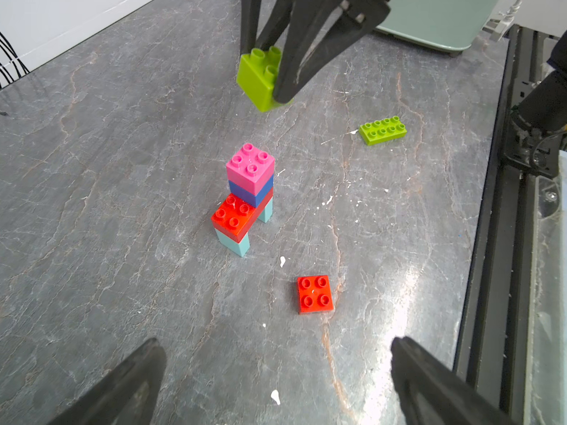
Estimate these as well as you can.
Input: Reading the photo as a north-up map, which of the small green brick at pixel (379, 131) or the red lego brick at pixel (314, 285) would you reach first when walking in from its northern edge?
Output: the small green brick
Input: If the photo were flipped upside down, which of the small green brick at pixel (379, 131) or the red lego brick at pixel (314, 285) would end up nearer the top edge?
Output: the red lego brick
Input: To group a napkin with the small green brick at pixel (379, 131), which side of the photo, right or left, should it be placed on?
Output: right
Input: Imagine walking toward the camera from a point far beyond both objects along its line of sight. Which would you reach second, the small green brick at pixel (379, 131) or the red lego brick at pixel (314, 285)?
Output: the red lego brick
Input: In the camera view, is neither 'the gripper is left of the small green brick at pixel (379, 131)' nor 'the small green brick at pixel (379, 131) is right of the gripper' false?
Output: yes
